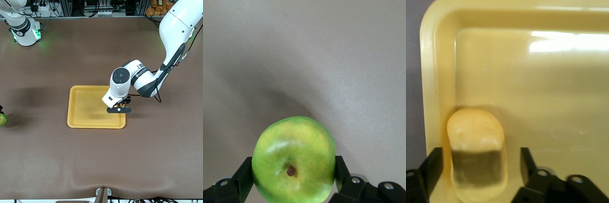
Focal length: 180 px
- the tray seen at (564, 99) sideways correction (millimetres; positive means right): +92
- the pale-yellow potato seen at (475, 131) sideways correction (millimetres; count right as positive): -7
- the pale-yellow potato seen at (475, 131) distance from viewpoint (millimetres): 171
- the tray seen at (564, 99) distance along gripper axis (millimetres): 41
